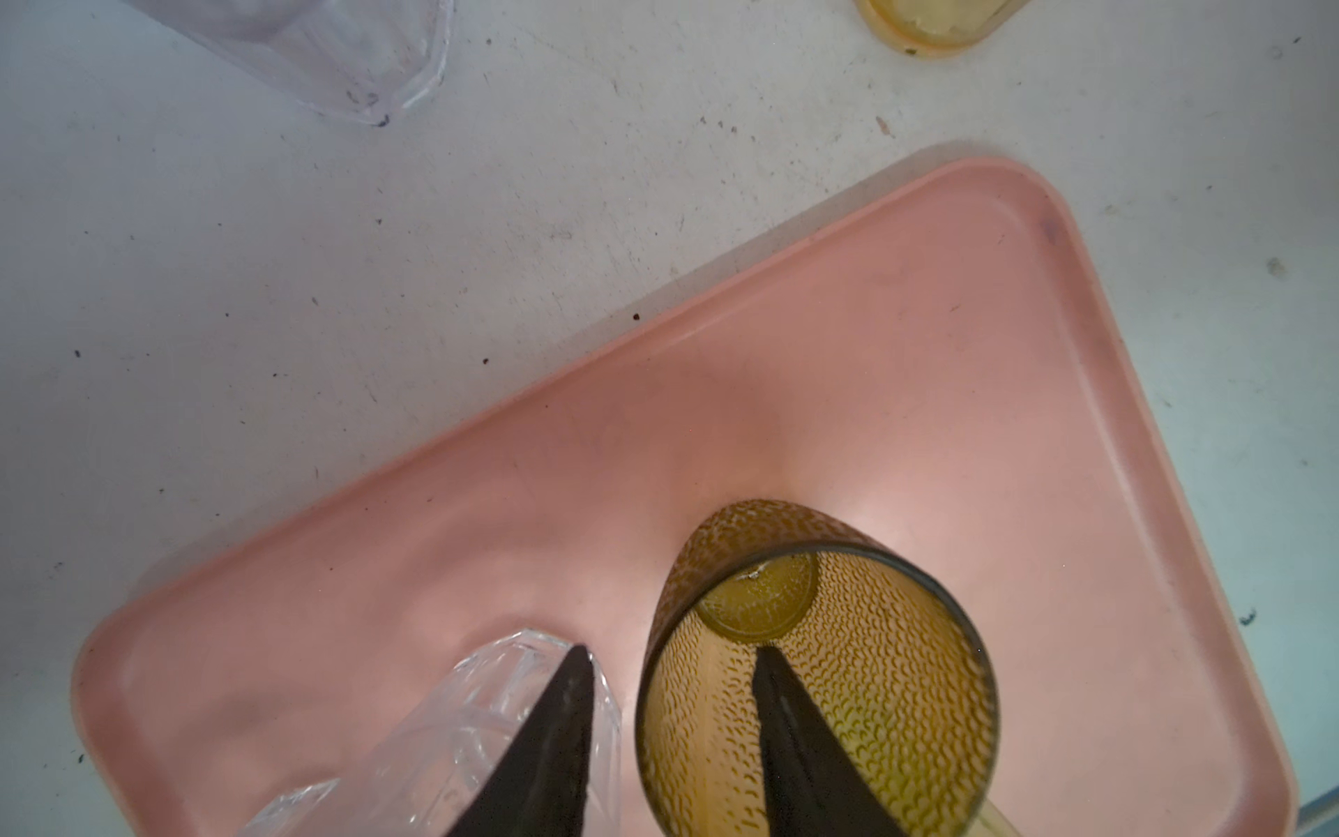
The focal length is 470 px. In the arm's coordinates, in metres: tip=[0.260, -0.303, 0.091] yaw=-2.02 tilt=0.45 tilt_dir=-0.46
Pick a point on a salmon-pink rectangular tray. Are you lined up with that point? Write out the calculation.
Salmon-pink rectangular tray: pixel (899, 379)
Where the gripper would land: (669, 680)
Error right in the image ~ 0.083 m
Error up in the image ~ 0.060 m
Image right, in the arm's axes = (cos(yaw), sin(yaw)) = (cos(-2.02), sin(-2.02)) = (-0.434, -0.901)
Image up, in the arm's axes = (-sin(yaw), cos(yaw)) = (0.901, -0.434)
Move = error right * image right + error up * image up = 0.083 * (-0.434, -0.901) + 0.060 * (0.901, -0.434) = (0.018, -0.101) m
New position = tip + move = (0.260, -0.303) + (0.018, -0.101) = (0.278, -0.404) m
Length of the move = sqrt(0.018**2 + (-0.101)**2) = 0.103 m
Lined up (within 0.02 m)? 0.103 >= 0.02, so no
